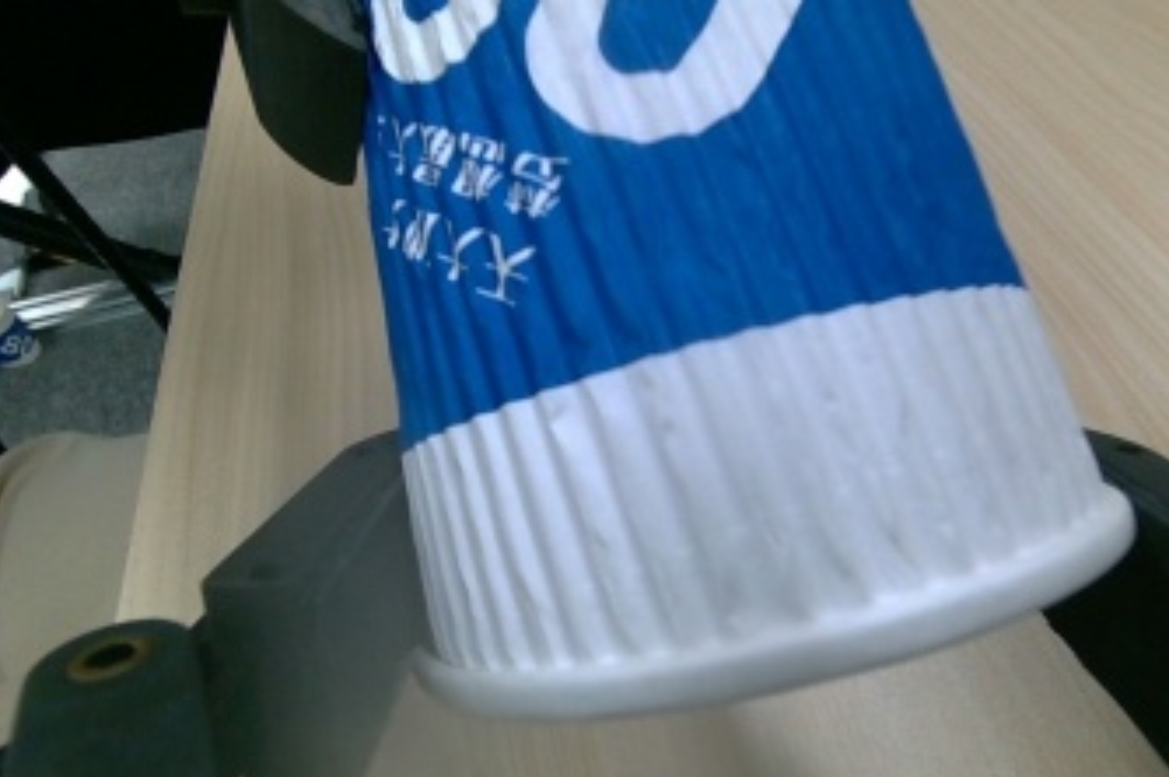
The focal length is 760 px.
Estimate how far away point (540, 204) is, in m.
0.062
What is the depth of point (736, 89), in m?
0.060
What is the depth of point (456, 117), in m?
0.065
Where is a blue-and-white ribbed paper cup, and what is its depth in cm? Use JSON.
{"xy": [754, 481], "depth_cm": 5.7}
